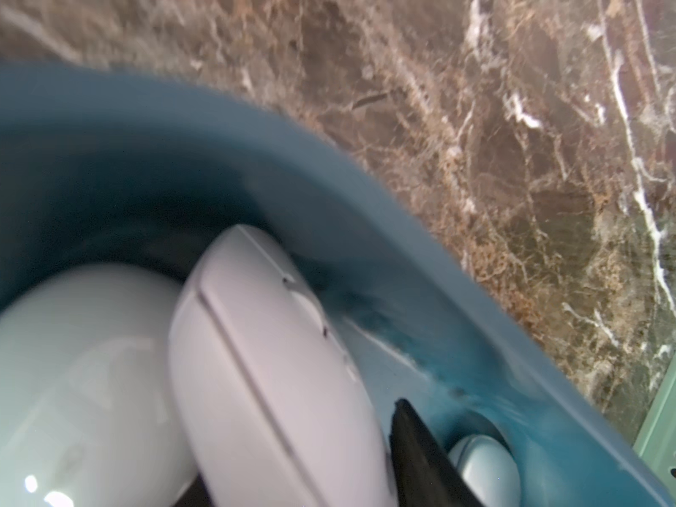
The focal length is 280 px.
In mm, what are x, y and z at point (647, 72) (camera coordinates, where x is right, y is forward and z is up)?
(198, 188, 108)

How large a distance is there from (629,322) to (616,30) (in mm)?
181

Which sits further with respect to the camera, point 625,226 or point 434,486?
point 625,226

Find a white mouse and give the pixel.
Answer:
(268, 372)

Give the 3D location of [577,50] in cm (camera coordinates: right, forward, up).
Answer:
(12.9, 15.7, 10.3)

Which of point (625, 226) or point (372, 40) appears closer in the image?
point (372, 40)

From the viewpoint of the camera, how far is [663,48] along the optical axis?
192 mm

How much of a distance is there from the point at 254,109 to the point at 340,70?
1.37 inches

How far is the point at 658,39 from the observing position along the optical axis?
0.620ft

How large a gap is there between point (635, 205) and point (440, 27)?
0.187 meters

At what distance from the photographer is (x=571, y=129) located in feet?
0.530

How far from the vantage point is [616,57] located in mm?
172

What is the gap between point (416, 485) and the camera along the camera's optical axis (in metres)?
0.065

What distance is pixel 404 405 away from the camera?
9.0 cm

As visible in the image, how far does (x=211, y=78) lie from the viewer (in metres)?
0.086

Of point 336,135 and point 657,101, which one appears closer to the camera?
point 336,135

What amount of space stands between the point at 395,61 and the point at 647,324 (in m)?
0.272

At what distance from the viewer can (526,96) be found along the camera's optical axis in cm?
14.4
